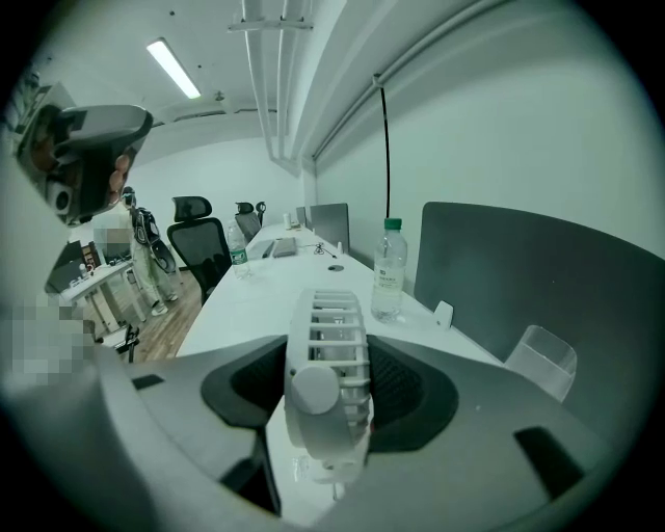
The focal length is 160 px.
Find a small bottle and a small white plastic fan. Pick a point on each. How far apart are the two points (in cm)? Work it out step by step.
Small bottle: at (391, 248), depth ~ 27.6 cm
Small white plastic fan: at (326, 370), depth ~ 6.8 cm
Difference in the image plane ~ 13.7 cm
Depth difference = 27.6 - 6.8 = 20.8 cm
Total distance = sqrt(difference in the image plane**2 + depth difference**2) = sqrt(13.7**2 + 20.8**2) = 24.9 cm
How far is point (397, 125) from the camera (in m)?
0.605
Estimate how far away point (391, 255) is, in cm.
27.7
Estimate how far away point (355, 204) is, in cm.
120.7
